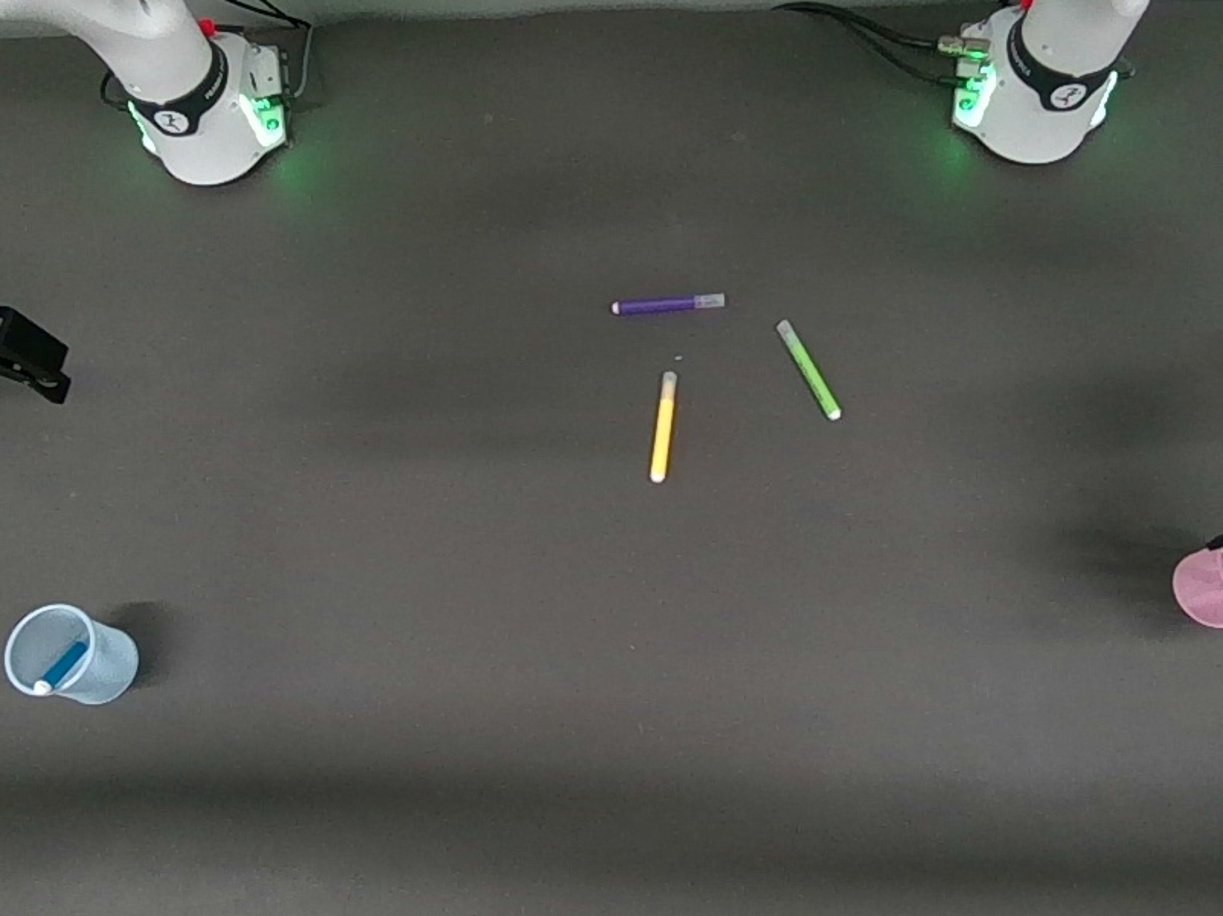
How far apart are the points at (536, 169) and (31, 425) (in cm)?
67.2
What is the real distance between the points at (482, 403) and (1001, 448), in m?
0.583
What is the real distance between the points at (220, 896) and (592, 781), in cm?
37.9
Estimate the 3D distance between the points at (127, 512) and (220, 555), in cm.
12.7
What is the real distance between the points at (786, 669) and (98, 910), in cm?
72.1
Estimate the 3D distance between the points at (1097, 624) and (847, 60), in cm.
76.6
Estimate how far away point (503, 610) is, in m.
1.065
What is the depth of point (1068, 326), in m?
1.148
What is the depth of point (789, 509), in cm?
108.6
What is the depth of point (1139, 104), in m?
1.245
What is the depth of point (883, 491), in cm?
108.8
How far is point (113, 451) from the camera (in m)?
1.146
